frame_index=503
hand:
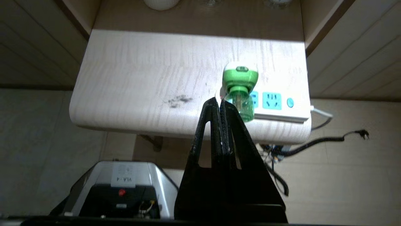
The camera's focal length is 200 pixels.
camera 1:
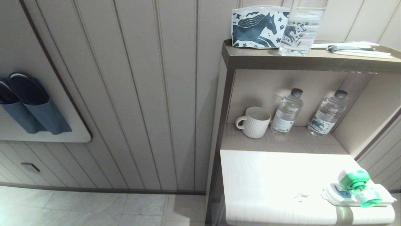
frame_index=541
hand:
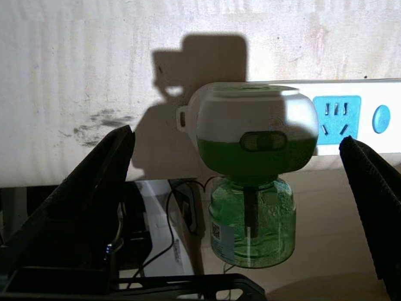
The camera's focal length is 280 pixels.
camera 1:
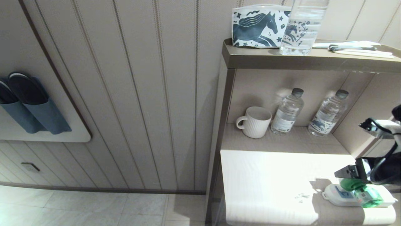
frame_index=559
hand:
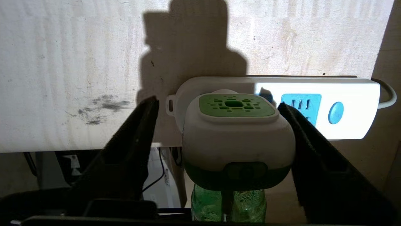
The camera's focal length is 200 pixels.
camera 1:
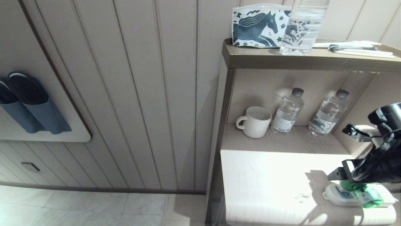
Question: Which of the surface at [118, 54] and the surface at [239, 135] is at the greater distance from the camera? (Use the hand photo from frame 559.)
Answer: The surface at [118, 54]

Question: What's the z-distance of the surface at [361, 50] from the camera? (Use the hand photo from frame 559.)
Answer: 7.1 inches

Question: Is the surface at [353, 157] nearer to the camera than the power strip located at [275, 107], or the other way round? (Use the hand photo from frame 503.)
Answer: The power strip located at [275, 107]

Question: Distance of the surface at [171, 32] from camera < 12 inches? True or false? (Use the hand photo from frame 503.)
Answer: False

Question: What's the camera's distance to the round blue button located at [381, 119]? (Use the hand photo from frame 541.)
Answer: 7.3 inches

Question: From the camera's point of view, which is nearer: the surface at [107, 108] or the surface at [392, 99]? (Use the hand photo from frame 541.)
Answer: The surface at [392, 99]

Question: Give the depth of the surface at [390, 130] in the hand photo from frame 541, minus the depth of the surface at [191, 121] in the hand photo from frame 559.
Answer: 3.9 inches

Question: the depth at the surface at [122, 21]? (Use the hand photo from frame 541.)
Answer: 8.0 inches

